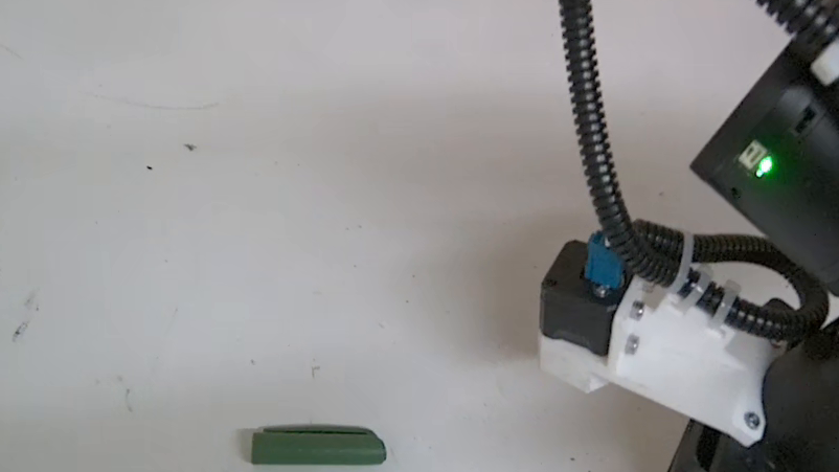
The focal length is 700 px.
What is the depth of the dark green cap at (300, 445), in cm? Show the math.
Actual size ≈ 6.0 cm
Opposite edges: (245, 445), (385, 445)
Size in pixels = 385 - 245 = 140 px
Distance from the camera = focal length × actual size / size in pixels = 700 × 6.0 / 140 = 30.0 cm
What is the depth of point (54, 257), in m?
0.329
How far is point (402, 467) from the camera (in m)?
0.324
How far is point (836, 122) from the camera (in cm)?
17.9
